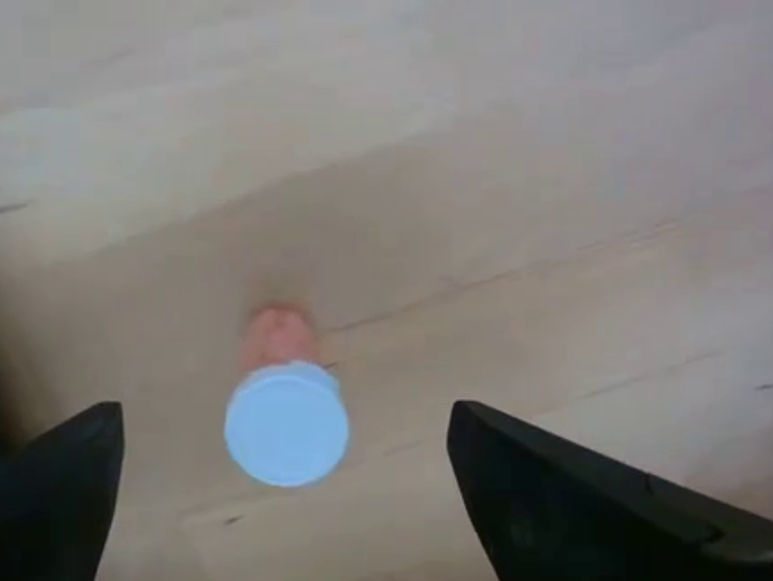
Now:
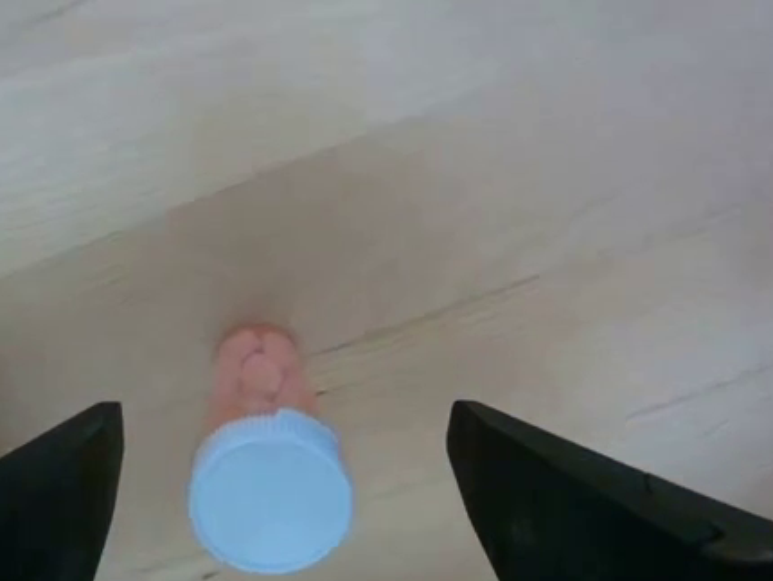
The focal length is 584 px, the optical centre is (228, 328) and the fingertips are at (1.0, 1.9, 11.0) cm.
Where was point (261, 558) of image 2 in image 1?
[277, 474]
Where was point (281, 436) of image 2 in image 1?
[295, 378]
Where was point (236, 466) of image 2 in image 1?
[262, 399]
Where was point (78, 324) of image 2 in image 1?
[132, 300]
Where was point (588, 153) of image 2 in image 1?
[563, 169]
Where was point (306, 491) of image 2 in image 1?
[314, 421]
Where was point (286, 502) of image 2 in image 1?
[299, 429]
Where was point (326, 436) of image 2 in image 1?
[330, 381]
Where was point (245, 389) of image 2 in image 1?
[268, 357]
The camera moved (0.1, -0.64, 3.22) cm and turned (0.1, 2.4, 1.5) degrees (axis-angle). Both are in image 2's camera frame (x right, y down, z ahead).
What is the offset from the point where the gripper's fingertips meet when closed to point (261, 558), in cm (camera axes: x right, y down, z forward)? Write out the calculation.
In image 1: (277, 474)
Lens distortion: small
Without the rotation = (277, 474) rotated by (-0.1, -2.4, -1.5) degrees = (256, 474)
Parallax in y = 474 - 558 = -84 px
Pixels from centre = 474 - 328 = 146 px
Depth = (focal length * move down - pixels from centre * move ahead) / parallax = (584 * (-0.64) - 146 * 3.22) / (-84) = (-373.76 - 470.12) / (-84) = -843.88 / (-84) = 10.0 cm
Right of the camera = (x - centre x) * depth / focal length = (261 - 228) * 10.0 / 584 = 0.6 cm
Down from the camera = (y - centre y) * depth / focal length = (558 - 328) * 10.0 / 584 = 3.9 cm
From the fingertips = (right, down, depth) - fingertips = (0.6, 3.9, 10.0) - (1.0, 1.9, 11.0) = (-0.4, 2.0, -1.0) cm
Between the fingers? maybe
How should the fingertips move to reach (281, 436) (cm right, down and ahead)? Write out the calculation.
In image 1: (295, 378)
Lens distortion: small
Without the rotation = (295, 378) rotated by (-0.1, -2.4, -1.5) degrees = (272, 377)
Parallax in y = 377 - 436 = -59 px
Pixels from centre = 377 - 328 = 49 px
Depth = (focal length * move down - pixels from centre * move ahead) / parallax = (584 * (-0.64) - 49 * 3.22) / (-59) = (-373.76 - 157.78) / (-59) = -531.54 / (-59) = 9.0 cm
Right of the camera = (x - centre x) * depth / focal length = (281 - 228) * 9.0 / 584 = 0.8 cm
Down from the camera = (y - centre y) * depth / focal length = (436 - 328) * 9.0 / 584 = 1.7 cm
From the fingertips = (right, down, depth) - fingertips = (0.8, 1.7, 9.0) - (1.0, 1.9, 11.0) = (-0.2, -0.2, -2.0) cm
Between the fingers? yes
